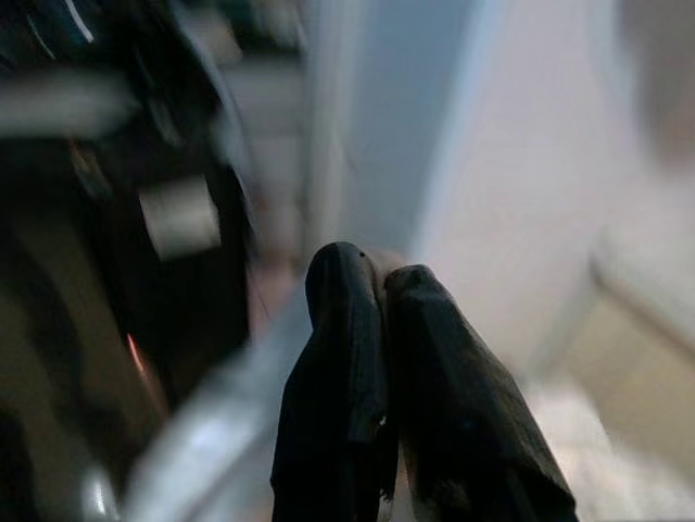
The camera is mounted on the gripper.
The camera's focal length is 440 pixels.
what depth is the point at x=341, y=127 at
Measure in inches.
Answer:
14.8 inches
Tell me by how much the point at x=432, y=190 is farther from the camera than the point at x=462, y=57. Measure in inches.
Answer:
1.9 inches
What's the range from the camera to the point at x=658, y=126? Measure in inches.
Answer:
12.4 inches
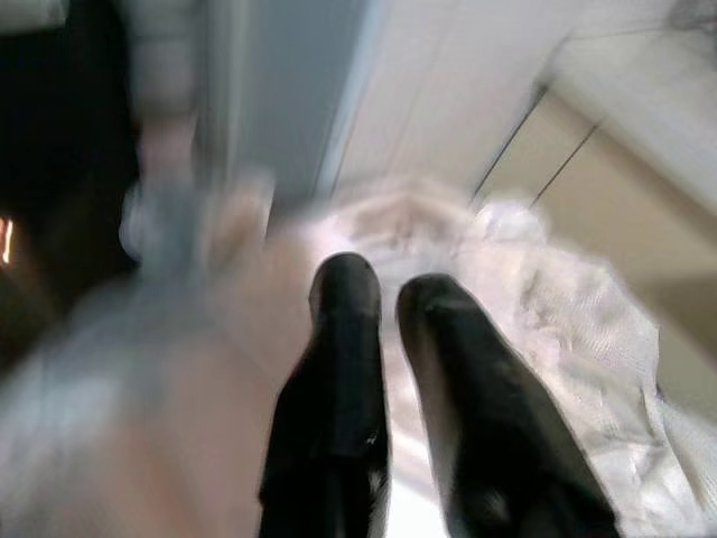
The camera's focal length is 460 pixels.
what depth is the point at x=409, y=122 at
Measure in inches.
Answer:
12.5 inches
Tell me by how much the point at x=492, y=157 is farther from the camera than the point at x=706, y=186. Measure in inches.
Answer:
4.1 inches
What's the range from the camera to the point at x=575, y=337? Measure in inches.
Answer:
11.1 inches
